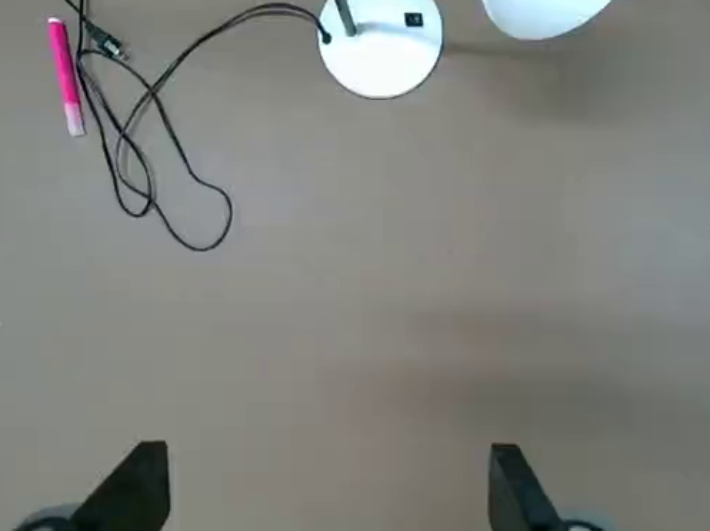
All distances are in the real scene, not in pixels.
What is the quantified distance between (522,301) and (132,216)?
46.6 cm

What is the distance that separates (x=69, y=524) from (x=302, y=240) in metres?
0.550

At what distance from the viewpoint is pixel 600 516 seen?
0.641m

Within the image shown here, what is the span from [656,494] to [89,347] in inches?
27.28

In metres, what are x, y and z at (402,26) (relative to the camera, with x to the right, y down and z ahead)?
(0.053, -0.267, 0.619)

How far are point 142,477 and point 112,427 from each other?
1.993 ft

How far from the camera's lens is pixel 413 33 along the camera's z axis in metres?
0.620

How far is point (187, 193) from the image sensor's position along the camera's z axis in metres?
0.650

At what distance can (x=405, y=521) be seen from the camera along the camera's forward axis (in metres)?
0.651

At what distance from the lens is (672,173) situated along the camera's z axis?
2.058ft

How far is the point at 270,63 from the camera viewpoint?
0.642 metres

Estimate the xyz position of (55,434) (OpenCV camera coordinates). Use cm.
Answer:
(-36.1, 20.4, 66.5)

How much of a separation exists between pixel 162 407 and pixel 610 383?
1.734 feet

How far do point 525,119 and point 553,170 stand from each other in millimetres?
67

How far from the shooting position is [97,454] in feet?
2.176

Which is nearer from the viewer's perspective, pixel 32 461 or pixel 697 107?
pixel 697 107

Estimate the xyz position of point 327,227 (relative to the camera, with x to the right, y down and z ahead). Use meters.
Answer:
(-0.031, -0.044, 0.644)

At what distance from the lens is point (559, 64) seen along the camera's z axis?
2.065 feet

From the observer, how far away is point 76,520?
0.349 ft
